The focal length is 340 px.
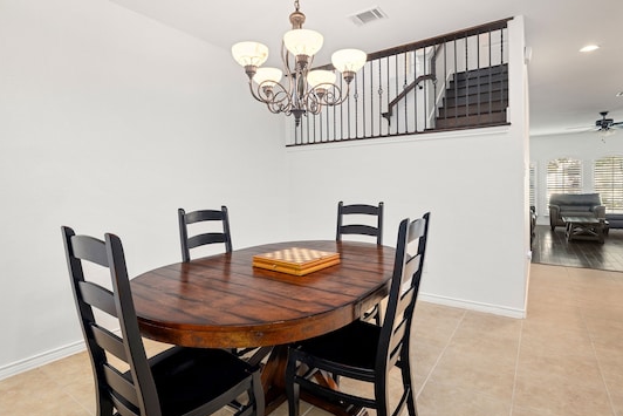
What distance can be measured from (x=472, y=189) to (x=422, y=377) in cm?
181

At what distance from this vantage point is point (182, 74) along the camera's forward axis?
323 cm

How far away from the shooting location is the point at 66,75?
2429 mm

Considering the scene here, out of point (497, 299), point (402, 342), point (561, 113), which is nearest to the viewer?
point (402, 342)

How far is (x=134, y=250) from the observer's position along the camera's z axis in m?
2.88

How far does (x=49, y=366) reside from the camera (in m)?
2.34

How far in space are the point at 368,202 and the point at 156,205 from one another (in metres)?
2.17

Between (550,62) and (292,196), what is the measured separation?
12.1 ft

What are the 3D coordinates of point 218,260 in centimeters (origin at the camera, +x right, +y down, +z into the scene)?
(-55, 31, 200)

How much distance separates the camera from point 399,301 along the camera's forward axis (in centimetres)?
141

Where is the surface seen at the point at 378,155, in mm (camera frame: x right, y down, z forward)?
(737, -584, 3738)

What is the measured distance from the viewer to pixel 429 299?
3.50m

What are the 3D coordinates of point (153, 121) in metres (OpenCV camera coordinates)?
(-1.41, -0.78, 3.00)

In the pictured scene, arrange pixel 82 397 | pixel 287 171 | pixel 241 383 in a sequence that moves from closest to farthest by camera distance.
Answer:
pixel 241 383
pixel 82 397
pixel 287 171

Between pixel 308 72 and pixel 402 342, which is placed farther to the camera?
pixel 308 72

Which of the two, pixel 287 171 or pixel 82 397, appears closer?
pixel 82 397

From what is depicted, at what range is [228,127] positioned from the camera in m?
3.74

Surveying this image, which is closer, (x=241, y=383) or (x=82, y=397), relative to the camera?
(x=241, y=383)

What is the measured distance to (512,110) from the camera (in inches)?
116

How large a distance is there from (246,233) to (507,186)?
2714 millimetres

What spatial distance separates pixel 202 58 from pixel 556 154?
10618 millimetres

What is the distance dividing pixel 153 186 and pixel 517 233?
3226 mm

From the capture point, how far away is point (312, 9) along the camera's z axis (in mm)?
2834
